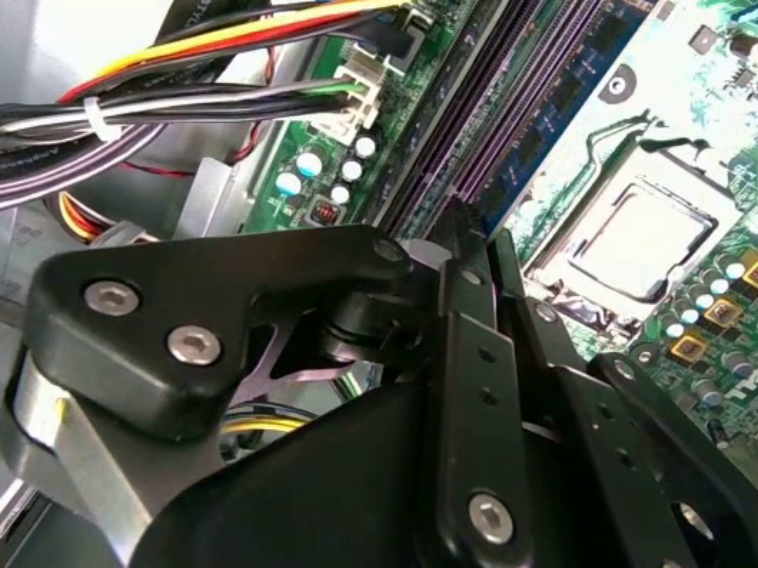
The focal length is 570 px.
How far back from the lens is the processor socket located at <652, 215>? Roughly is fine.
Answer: 18 cm
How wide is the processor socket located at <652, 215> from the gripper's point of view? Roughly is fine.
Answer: 6 cm
